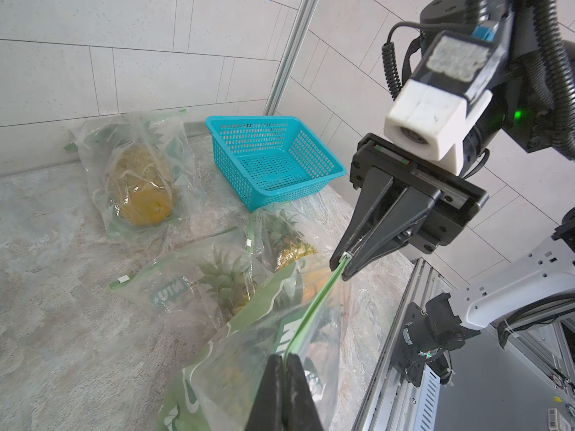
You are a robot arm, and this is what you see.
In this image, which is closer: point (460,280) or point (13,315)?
Point (13,315)
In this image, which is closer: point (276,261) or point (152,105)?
Point (276,261)
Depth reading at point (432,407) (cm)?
48 cm
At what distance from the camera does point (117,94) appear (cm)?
49 cm
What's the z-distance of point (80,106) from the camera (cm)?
46 cm
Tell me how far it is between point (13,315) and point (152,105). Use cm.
44 cm
